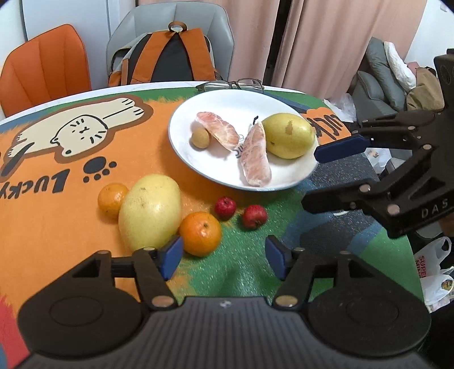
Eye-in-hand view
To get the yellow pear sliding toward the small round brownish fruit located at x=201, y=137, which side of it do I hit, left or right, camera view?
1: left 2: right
2
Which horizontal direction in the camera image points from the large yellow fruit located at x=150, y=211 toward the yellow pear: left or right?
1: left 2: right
2
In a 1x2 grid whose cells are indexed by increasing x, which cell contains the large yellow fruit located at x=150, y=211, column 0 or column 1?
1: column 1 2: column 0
2
